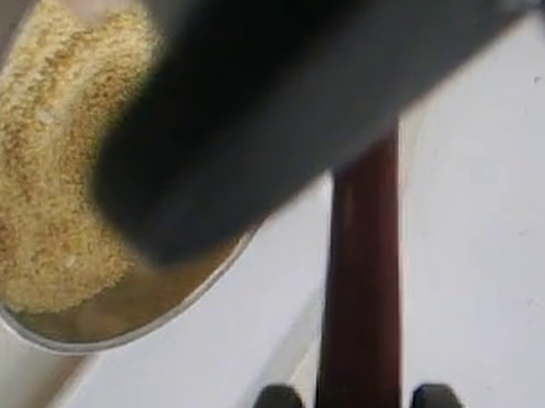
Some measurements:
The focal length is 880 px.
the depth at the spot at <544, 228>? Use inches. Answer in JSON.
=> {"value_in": 20.6}
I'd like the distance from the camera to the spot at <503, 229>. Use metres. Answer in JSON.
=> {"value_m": 0.543}
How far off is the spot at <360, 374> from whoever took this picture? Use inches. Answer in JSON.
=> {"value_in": 4.1}
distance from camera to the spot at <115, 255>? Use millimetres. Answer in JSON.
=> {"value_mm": 284}
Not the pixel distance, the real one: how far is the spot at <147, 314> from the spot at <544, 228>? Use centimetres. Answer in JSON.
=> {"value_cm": 31.1}
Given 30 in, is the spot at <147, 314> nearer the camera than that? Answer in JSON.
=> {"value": true}
